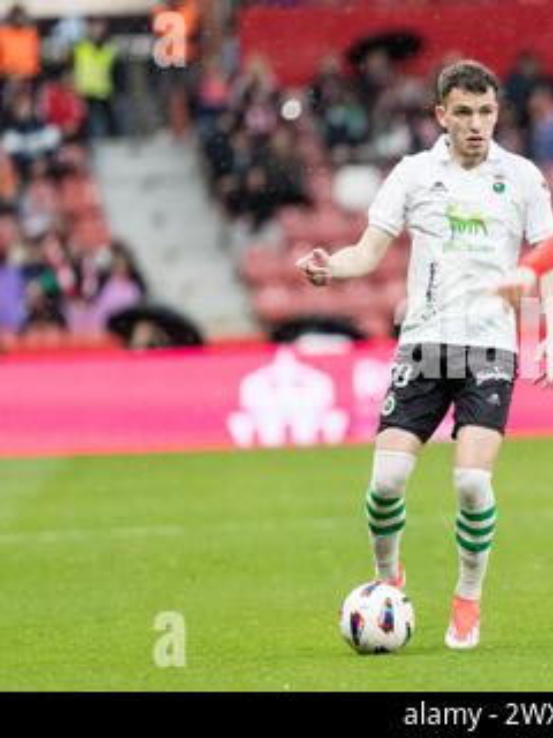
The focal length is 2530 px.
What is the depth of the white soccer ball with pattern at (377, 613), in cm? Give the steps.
Endpoints: (339, 617), (415, 617)
Physical size ≈ 30.3 cm
Size in pixels = 415 - 339 = 76 px
Distance from the camera = focal length * physical size / size in pixels = 2530 * 30.3 / 76 = 1008.7 cm
